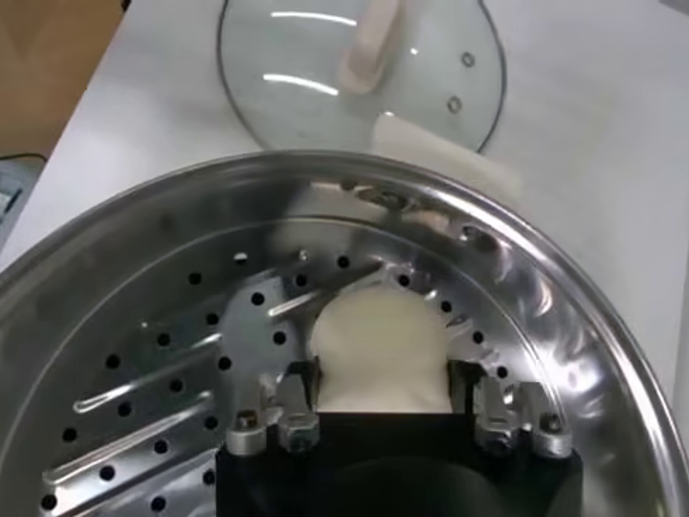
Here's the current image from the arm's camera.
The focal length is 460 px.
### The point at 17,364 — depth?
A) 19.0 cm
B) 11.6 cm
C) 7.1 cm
A

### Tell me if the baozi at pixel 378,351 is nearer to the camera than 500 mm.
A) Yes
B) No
A

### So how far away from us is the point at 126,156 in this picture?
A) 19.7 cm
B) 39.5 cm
B

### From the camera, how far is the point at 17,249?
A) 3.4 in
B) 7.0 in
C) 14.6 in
C

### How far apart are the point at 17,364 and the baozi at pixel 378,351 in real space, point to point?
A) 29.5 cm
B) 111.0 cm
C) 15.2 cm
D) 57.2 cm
C

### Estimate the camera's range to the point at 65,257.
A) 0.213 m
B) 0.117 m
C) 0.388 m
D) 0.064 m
A

